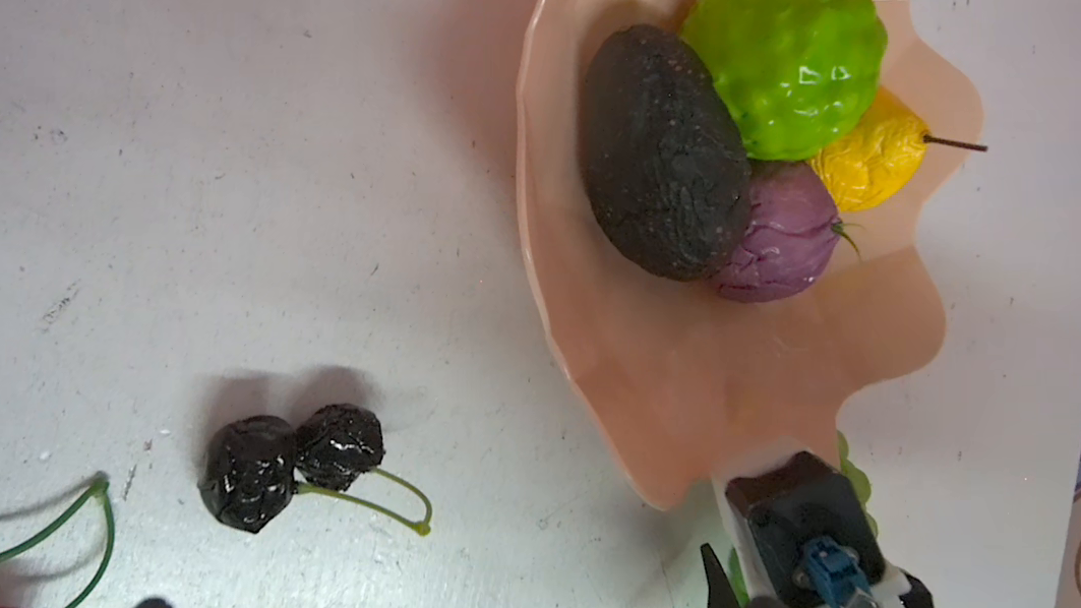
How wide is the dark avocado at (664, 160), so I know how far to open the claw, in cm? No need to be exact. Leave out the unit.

6

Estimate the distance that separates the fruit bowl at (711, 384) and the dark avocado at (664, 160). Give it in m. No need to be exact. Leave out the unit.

0.10

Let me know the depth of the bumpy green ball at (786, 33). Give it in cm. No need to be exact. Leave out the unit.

24

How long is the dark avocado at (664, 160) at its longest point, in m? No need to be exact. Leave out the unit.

0.09

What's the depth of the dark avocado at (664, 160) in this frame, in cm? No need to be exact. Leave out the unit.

23

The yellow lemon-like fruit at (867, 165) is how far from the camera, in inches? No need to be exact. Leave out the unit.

11

